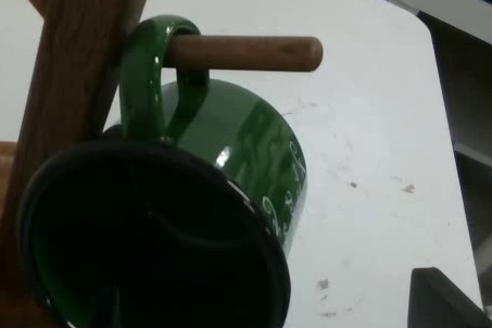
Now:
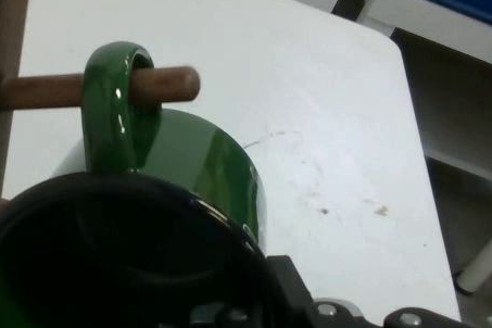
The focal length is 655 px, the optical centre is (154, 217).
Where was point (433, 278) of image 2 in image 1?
[453, 256]
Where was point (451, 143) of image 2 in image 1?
[459, 130]
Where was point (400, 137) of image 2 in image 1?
[428, 119]
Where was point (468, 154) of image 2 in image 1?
[475, 143]
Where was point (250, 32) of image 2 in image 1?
[289, 4]
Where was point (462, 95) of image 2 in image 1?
[474, 83]
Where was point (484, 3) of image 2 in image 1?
out of view
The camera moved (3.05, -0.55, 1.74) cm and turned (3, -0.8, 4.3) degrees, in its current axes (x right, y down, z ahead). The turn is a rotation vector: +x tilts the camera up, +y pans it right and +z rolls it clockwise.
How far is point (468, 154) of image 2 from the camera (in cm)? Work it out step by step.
Same point in image 1: (475, 143)
Lens distortion: small
Without the rotation = (475, 143) rotated by (-3, 0.8, -4.3) degrees = (479, 153)
Parallax in x = 479 - 468 = 11 px
Pixels from centre = 479 - 154 = 325 px
Depth = (focal length × move right - pixels from centre × move ahead) / parallax = (655 × 3.05 - 325 × 1.74) / 11 = (1997.75 - 565.5) / 11 = 1432.25 / 11 = 130.2 cm
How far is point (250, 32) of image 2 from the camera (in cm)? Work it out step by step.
Same point in image 1: (289, 4)
Lens distortion: small
Without the rotation = (289, 4) rotated by (-3, 0.8, -4.3) degrees = (281, 31)
Parallax in x = 281 - 250 = 31 px
Pixels from centre = 281 - 154 = 127 px
Depth = (focal length × move right - pixels from centre × move ahead) / parallax = (655 × 3.05 - 127 × 1.74) / 31 = (1997.75 - 220.98) / 31 = 1776.77 / 31 = 57.3 cm
